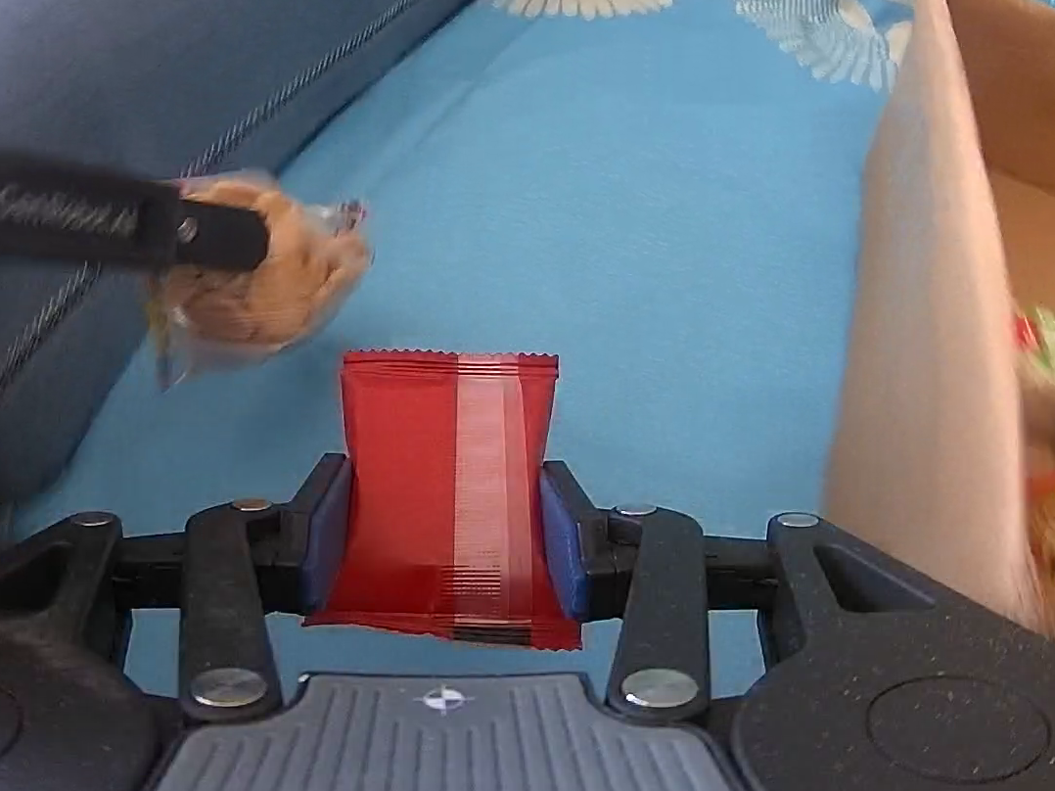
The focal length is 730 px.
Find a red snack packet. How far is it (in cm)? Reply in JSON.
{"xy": [444, 436], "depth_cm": 12.7}
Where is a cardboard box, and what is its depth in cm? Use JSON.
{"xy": [1042, 162], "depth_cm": 29.8}
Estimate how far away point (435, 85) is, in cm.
44.3
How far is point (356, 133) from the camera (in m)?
0.413
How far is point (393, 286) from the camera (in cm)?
31.9
